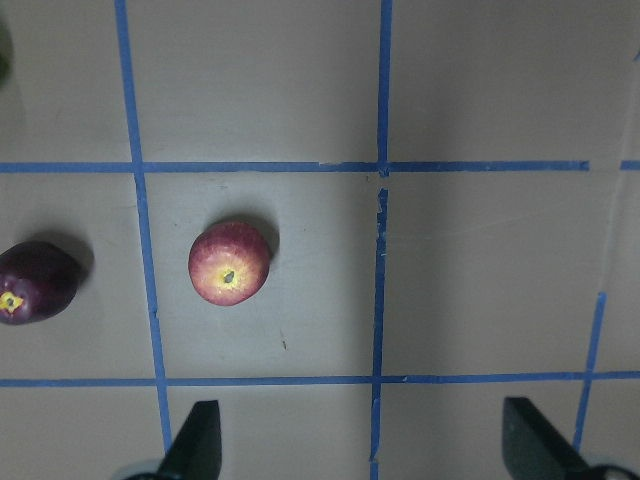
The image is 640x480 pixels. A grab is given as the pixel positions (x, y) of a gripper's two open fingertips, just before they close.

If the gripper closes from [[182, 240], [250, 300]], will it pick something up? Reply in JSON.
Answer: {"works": true}

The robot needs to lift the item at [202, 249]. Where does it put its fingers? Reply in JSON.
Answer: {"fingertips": [[186, 239], [272, 281]]}

